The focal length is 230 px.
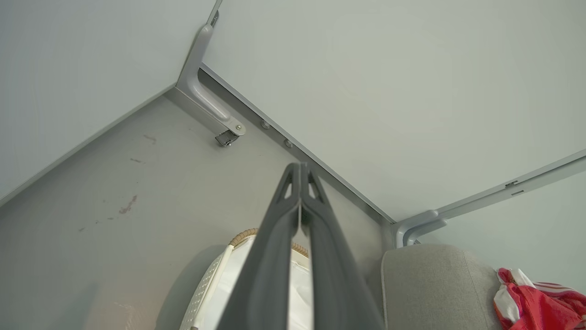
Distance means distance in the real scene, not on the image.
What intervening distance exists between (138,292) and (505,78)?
89.4 centimetres

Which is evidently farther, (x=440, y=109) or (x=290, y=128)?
(x=290, y=128)

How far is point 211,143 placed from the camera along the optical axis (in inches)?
25.05

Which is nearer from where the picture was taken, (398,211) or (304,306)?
(304,306)

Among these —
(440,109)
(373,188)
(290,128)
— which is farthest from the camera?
(373,188)

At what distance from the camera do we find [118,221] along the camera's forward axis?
0.410m

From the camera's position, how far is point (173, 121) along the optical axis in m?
0.594

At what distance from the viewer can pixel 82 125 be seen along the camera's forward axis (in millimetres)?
331

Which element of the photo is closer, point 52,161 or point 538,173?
point 52,161

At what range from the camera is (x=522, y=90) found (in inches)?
20.25

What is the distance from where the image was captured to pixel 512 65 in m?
0.487

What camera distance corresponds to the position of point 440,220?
850mm

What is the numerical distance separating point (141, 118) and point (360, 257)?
80.7cm

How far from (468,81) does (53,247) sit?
2.963ft

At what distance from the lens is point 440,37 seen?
0.487m

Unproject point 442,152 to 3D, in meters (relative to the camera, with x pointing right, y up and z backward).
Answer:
(0.453, 0.009, -0.672)

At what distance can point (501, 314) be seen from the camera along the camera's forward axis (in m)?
0.421

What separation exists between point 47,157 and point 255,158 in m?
0.472

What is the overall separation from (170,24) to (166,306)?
491 millimetres

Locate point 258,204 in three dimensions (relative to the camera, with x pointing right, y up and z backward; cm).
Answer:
(-10.0, -13.8, -63.1)

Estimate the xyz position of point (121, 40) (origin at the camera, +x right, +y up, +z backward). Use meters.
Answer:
(-0.228, 0.152, -0.281)

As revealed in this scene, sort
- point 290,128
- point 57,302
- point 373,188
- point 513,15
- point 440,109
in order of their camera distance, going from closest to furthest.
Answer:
point 57,302 < point 513,15 < point 440,109 < point 290,128 < point 373,188

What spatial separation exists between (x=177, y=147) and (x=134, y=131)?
10.0cm
